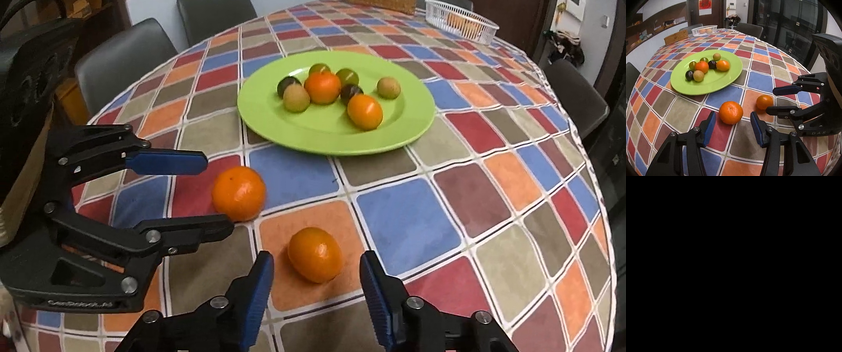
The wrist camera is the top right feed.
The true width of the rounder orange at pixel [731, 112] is 4 cm.
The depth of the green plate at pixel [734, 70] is 22 cm.
